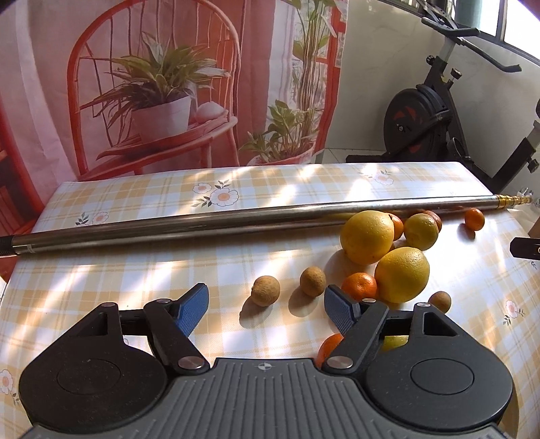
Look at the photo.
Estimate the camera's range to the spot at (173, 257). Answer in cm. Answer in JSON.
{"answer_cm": 25.9}
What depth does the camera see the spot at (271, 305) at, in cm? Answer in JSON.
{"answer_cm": 22.7}
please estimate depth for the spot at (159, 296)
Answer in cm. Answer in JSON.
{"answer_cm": 22.4}
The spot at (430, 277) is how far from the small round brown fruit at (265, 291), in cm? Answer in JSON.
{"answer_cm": 20.0}
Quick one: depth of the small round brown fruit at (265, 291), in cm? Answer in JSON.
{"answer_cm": 21.4}
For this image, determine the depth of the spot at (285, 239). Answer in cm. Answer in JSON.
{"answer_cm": 28.5}
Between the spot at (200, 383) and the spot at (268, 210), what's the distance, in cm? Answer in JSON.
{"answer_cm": 23.4}
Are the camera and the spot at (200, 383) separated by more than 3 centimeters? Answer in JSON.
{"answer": true}
